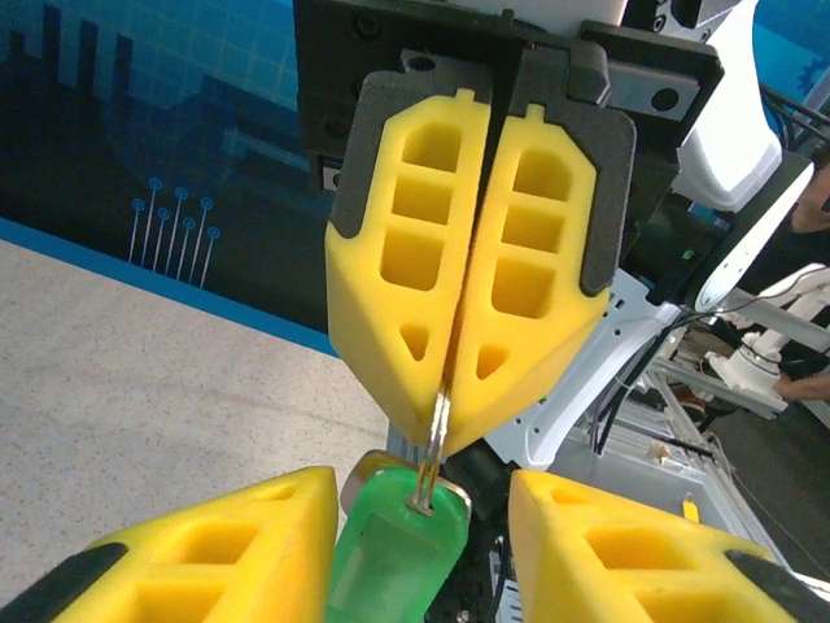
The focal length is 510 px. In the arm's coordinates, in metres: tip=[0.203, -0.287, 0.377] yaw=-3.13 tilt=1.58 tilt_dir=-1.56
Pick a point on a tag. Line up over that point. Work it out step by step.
Tag: at (396, 554)
Going straight down, the gripper lands at: (421, 496)
Offset right in the picture ≈ -0.002 m
Offset up in the picture ≈ -0.009 m
Picture right, in the arm's axes = (cos(yaw), sin(yaw)) = (cos(-3.13), sin(-3.13)) = (-1.000, -0.012)
Picture up, in the arm's axes = (-sin(yaw), cos(yaw)) = (0.012, -1.000)
Move = offset right * picture right + offset up * picture up = -0.002 * (-1.000, -0.012) + (-0.009) * (0.012, -1.000) = (0.002, 0.009) m
Target = tip + move = (0.203, -0.287) + (0.002, 0.009) = (0.205, -0.278) m
Length of the move = sqrt(0.002^2 + 0.009^2) = 0.009 m
Lined up already (within 0.02 m)? 0.009 < 0.02, so yes
